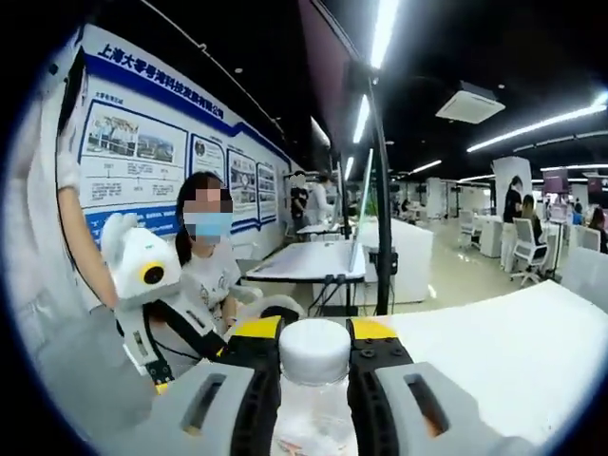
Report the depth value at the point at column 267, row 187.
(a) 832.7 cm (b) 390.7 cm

b

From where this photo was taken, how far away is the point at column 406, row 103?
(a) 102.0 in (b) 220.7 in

a

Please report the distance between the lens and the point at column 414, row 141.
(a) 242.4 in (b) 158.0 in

b

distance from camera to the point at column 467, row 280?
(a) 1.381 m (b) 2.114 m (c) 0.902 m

b

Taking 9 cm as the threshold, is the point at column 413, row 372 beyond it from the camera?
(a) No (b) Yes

a

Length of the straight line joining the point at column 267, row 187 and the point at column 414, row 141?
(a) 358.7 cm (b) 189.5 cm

a

